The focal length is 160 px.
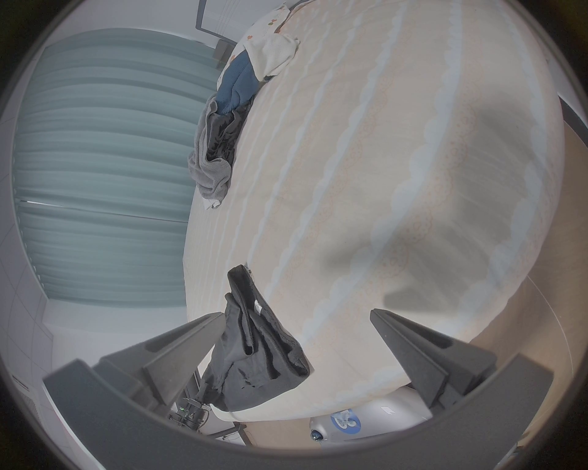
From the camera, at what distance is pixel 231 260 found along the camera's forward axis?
32.1cm

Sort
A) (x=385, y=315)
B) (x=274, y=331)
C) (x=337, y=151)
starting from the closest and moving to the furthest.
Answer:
(x=385, y=315)
(x=337, y=151)
(x=274, y=331)

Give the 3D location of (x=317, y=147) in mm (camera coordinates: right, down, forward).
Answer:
(27, -99, 161)

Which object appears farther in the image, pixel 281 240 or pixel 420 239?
pixel 281 240

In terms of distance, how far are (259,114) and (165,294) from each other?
8.673ft

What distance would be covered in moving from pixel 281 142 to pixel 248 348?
316 millimetres

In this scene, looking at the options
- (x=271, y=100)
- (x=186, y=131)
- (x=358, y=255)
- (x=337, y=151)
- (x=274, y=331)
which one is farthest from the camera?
(x=186, y=131)

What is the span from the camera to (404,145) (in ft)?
0.304

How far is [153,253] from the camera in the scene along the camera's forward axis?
147.5 cm

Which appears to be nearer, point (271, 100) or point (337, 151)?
point (337, 151)

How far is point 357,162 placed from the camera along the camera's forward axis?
0.123m

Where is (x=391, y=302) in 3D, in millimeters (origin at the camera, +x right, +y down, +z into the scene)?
(68, 46, 94)

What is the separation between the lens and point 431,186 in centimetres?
8.0

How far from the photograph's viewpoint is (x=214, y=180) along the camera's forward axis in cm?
35.4

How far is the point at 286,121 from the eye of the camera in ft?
0.696

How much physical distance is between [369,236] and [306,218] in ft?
0.234

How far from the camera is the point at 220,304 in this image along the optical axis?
0.364 meters

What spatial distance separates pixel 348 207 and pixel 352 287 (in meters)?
0.065

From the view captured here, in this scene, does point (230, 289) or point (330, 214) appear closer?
point (330, 214)

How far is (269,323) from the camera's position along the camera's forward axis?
194 mm

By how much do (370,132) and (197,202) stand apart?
106.7 centimetres

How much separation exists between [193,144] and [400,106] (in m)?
1.623

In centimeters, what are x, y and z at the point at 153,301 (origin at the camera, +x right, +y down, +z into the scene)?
(-210.5, 99.0, 179.4)
